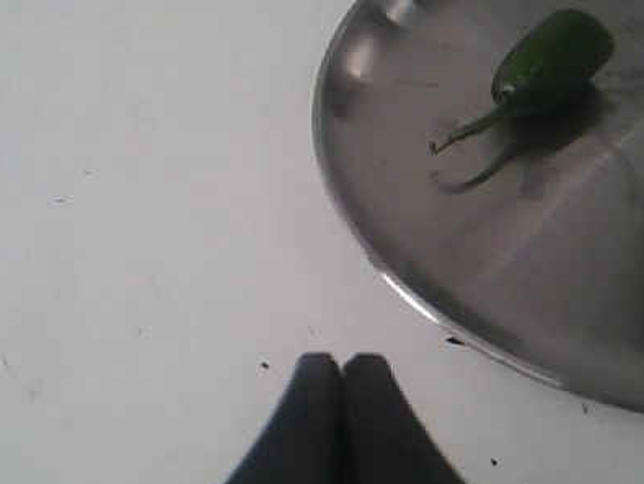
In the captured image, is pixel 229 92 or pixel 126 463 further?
pixel 229 92

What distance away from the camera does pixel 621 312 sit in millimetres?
241

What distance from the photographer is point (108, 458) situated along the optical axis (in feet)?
0.78

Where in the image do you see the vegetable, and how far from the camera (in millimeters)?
(555, 57), 283 millimeters

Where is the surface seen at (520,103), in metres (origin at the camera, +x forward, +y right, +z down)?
(0.284, 0.071, -0.050)

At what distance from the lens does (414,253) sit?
0.27 metres

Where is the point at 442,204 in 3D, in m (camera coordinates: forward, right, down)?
(0.277, 0.042, -0.013)

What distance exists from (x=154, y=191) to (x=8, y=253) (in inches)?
2.19

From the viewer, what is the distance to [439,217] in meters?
0.27

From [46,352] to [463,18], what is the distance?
0.21 meters

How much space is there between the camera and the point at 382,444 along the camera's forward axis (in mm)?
90

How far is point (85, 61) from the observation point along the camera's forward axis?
364 millimetres

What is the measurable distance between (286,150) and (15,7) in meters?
0.19

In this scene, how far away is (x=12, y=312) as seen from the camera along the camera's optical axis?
0.905 feet

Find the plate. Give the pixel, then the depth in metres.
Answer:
[628, 286], 0.246 metres

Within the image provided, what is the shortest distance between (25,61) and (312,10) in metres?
0.13

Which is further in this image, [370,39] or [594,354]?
[370,39]

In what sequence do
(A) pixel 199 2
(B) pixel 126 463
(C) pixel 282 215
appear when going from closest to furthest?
(B) pixel 126 463, (C) pixel 282 215, (A) pixel 199 2

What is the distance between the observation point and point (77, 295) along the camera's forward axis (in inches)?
10.87
